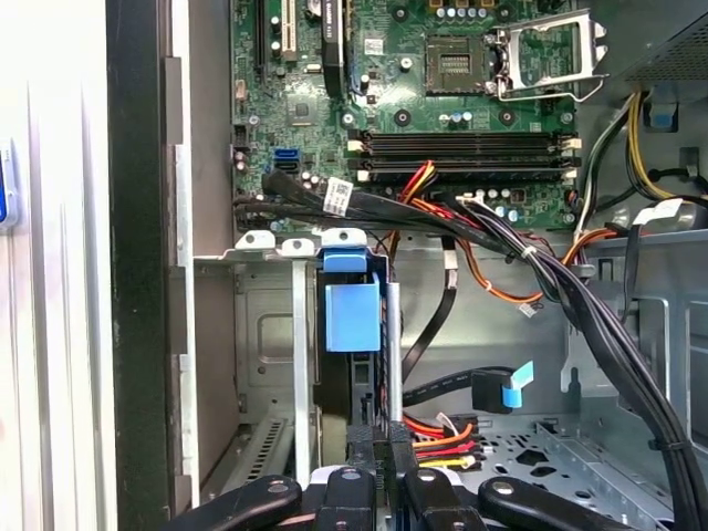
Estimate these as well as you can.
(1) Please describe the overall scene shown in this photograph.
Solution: The photograph shows the interior of an opened desktop computer case, with a green circuit board at the top and a metal chassis below. Bundles of black and coloured cables run across the middle and down the right side. Black gripper fingers are visible at the bottom edge.
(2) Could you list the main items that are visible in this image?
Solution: The image shows a green motherboard, memory slots, an open processor socket bracket, bundled cables, a bright blue plastic part, a metal computer case and black gripper fingers.
(3) What is the distance between point 613,299 and the point near 354,314, measured point to point? Tell me briefly.
Solution: Just about 7.3 inches.
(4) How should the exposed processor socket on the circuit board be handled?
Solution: Avoid touching its contacts.
